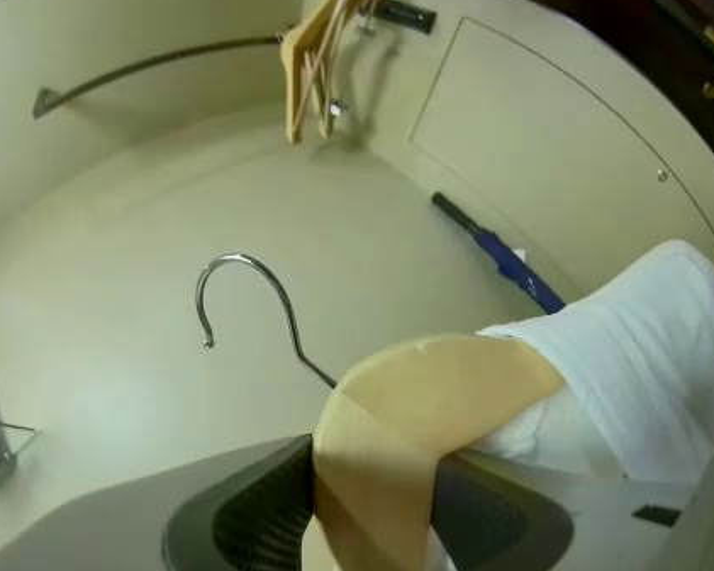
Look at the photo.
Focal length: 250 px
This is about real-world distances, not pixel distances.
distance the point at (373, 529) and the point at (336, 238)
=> 54 centimeters
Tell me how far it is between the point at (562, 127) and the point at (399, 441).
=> 65 centimeters
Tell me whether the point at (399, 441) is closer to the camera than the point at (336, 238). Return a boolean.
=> True
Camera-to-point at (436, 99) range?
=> 57 centimeters
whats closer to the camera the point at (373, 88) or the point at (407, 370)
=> The point at (407, 370)
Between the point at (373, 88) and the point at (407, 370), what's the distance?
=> 84 centimeters
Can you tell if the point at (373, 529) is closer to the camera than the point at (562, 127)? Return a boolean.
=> True
